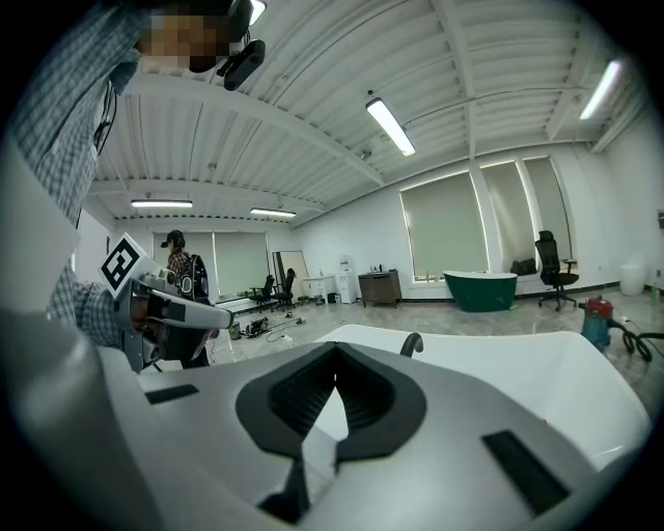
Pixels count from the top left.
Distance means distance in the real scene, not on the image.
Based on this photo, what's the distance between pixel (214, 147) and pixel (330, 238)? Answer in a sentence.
A string stretched from pixel (214, 147) to pixel (330, 238) would measure 3.65m.

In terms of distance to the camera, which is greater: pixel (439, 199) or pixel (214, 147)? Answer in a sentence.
Of pixel (439, 199) and pixel (214, 147), the more distant from the viewpoint is pixel (439, 199).

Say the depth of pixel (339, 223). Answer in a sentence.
From where the picture was taken, pixel (339, 223) is about 4.49m away.

